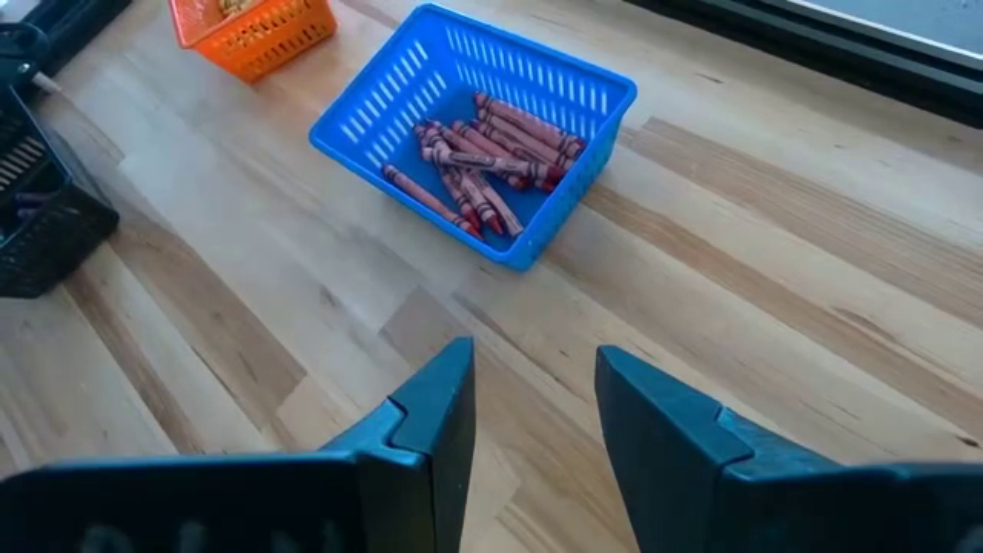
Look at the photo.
[INFO] distance, fingertips to the black basket at (59, 217): 40 centimeters
[INFO] lateral gap from the fingertips to the blue basket at (449, 56): Left by 5 centimeters
[INFO] Image up/down needed from the tool axis for the red crayon at (547, 132): Up
[INFO] forward reach from the gripper tips to the red crayon at (547, 132): 22 centimeters
